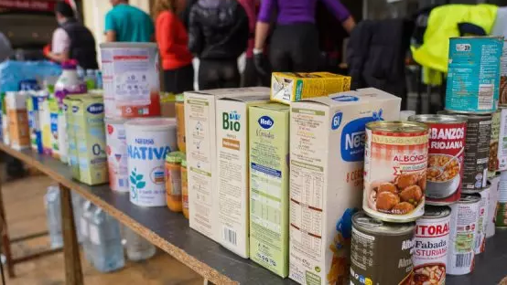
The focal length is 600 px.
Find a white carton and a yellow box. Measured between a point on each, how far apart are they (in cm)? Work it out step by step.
White carton: pixel (234, 171), depth ≈ 77.1 cm
Yellow box: pixel (306, 85), depth ≈ 72.1 cm
Gap in the image plane ≈ 13.9 cm
Depth gap = 77.1 − 72.1 = 5.0 cm
Total distance = √(gap in the image plane² + depth gap²) = √(13.9² + 5.0²) = 14.8 cm
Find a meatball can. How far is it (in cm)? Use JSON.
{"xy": [395, 170], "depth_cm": 64.0}
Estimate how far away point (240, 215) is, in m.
0.774
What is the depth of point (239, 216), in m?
0.776
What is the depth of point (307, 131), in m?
0.672
